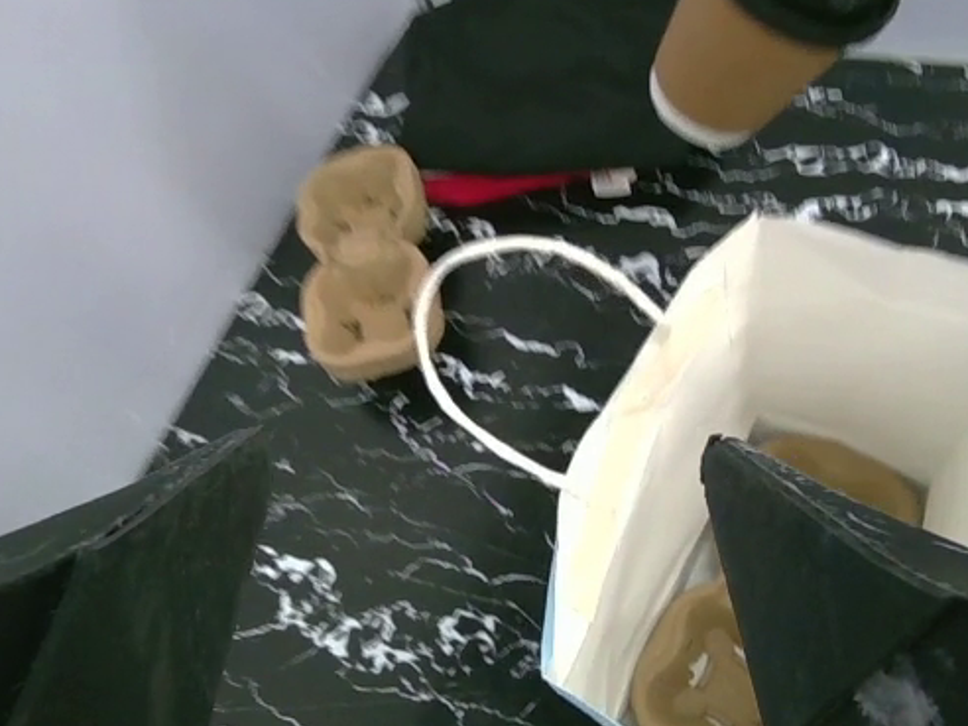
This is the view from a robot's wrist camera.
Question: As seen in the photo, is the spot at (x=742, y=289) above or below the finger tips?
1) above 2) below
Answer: 1)

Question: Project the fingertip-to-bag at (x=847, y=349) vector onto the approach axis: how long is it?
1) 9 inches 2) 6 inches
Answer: 2)

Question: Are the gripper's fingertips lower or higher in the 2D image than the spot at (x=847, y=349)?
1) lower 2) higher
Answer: 1)

